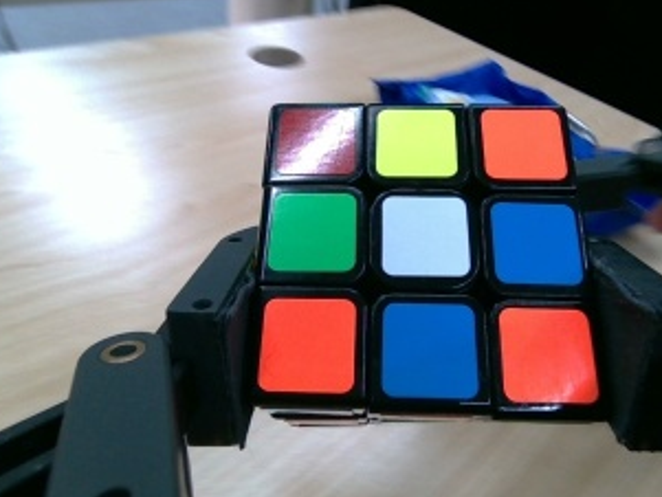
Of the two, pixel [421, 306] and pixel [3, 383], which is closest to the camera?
Pixel [421, 306]
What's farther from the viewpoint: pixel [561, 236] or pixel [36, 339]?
Pixel [36, 339]
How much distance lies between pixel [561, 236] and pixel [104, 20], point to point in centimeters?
170.8 cm
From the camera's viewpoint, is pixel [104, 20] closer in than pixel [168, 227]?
No
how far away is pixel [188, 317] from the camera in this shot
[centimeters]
7.4 cm
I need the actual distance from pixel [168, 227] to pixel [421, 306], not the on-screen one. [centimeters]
20.7 cm
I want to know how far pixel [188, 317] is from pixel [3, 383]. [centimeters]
16.1 cm
